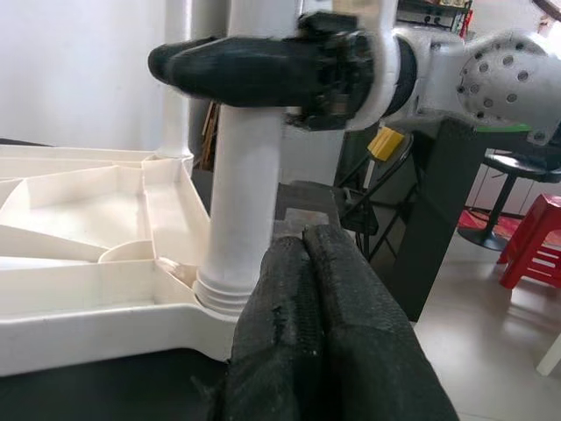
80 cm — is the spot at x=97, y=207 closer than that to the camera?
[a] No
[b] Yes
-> b
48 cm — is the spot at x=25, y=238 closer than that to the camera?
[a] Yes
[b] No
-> a
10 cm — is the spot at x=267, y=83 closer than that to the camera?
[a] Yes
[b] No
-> b
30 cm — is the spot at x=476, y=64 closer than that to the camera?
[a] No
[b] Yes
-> b
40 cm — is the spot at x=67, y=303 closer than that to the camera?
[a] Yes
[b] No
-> a
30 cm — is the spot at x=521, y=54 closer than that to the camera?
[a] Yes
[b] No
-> a
